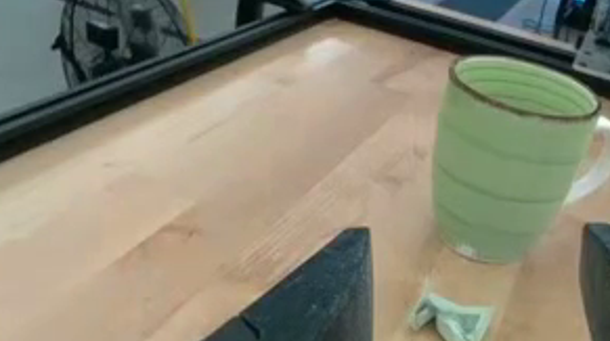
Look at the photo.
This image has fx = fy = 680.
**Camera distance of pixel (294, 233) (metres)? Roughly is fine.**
0.40 m

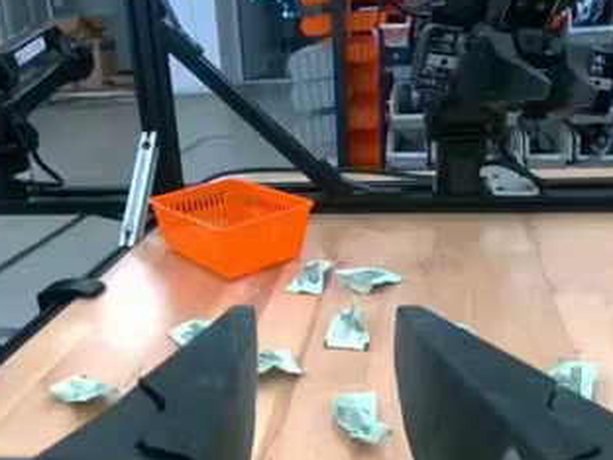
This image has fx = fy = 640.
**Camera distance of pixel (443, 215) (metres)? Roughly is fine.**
0.74 m

